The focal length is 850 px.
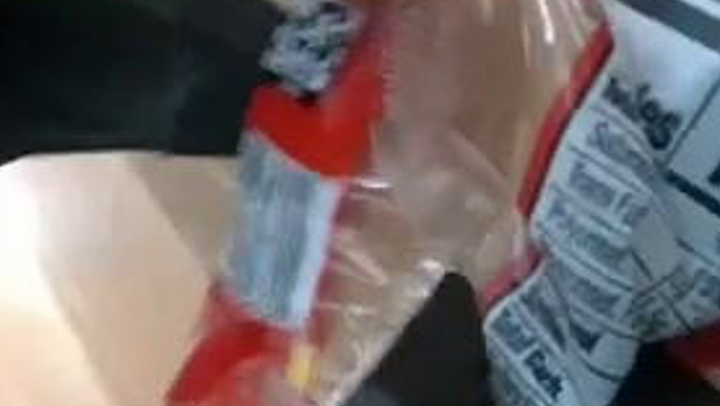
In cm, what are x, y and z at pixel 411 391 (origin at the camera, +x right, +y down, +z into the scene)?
(0.5, 1.6, 7.3)

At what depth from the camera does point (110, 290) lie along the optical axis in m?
0.20

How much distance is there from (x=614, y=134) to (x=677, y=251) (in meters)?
0.01

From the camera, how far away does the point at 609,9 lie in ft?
0.32

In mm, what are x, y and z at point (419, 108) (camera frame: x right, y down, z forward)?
(10, -16, 138)

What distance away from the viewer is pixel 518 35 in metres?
0.13

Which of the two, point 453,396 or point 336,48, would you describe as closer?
point 453,396

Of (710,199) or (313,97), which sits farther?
(313,97)

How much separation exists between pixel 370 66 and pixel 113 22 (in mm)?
40

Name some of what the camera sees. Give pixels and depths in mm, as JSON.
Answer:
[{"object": "nutrition label", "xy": [547, 342], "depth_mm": 90}, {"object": "narrow red strip", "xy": [279, 214], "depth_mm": 139}]

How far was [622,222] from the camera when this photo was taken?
3.55 inches

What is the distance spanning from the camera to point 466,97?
0.14m

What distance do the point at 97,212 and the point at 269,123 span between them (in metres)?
0.09

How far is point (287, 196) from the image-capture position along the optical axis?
0.14 meters

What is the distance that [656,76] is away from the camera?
0.09m

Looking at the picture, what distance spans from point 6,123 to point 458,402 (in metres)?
0.10

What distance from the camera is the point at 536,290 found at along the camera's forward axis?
0.309ft

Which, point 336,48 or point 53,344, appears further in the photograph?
point 53,344
